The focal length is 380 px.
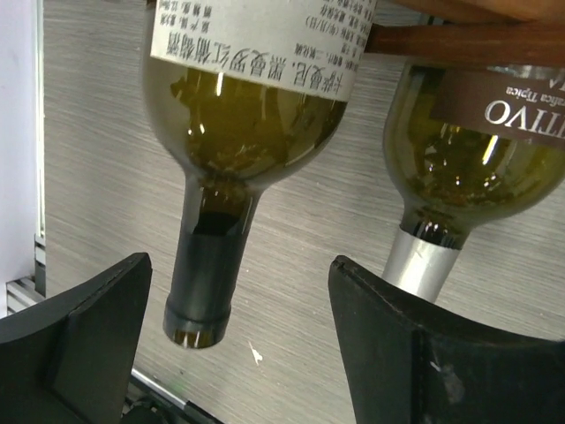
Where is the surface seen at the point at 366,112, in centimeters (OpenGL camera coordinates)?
(5.7, 6.8, -26.8)

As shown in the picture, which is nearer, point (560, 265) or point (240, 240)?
point (240, 240)

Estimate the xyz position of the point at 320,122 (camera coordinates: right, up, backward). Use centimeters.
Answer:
(1.1, 2.8, -12.0)

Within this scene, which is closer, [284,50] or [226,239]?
[284,50]

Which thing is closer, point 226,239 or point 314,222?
point 226,239

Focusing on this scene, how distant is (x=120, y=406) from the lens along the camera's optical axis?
0.111 meters

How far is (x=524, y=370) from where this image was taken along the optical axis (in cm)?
5.0

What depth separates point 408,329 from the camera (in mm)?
80

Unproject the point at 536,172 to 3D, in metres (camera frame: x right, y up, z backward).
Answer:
(0.093, 0.014, -0.150)

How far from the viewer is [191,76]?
0.106m

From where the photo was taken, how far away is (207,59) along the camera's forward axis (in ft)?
0.336

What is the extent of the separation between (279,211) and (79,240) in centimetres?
27.3

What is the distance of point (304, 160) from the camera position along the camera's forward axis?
0.432 ft

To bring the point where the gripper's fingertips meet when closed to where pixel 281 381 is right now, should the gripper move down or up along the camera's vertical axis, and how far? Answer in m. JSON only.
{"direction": "down", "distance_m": 0.134}

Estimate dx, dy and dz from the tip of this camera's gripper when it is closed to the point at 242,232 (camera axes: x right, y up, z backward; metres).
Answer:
(0.002, 0.012, -0.003)

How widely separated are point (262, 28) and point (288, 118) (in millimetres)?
26

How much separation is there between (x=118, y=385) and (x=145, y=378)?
37.3cm

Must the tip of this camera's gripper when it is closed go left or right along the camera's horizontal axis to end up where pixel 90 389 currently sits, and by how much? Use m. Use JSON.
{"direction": "left", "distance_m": 0.029}

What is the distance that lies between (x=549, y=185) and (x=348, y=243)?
15.0 cm

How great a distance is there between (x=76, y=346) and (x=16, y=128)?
1.716 feet

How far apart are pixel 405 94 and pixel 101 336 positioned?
146mm

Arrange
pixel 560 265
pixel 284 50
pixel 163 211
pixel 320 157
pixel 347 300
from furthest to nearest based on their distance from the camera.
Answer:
pixel 163 211 > pixel 320 157 > pixel 560 265 > pixel 347 300 > pixel 284 50

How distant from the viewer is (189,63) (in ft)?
0.343

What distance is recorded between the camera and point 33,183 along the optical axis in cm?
51.9

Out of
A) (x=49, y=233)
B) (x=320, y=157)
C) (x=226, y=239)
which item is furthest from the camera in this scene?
(x=49, y=233)

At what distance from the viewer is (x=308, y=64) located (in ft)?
0.347

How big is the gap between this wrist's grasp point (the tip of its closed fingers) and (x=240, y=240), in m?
0.010
